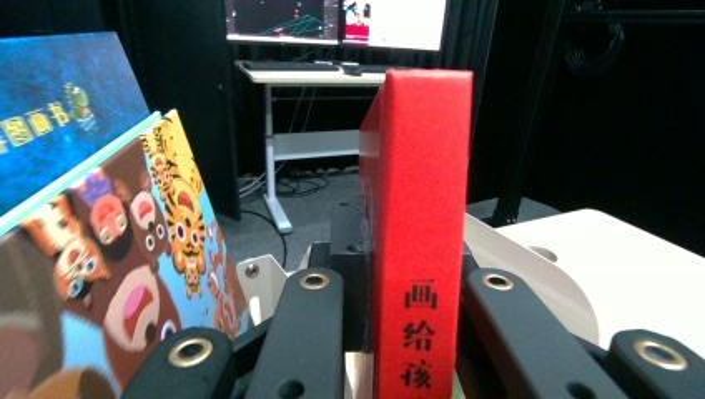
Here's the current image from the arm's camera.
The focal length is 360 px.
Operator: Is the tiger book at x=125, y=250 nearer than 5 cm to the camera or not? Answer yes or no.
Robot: No.
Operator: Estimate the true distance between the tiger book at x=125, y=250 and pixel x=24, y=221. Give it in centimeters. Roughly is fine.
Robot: 4 cm.
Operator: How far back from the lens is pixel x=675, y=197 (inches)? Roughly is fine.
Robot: 48 in.
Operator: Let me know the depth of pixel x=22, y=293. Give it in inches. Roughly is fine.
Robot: 3 in.
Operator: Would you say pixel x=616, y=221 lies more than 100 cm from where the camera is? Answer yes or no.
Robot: No.
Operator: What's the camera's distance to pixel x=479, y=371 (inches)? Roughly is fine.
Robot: 3 in.
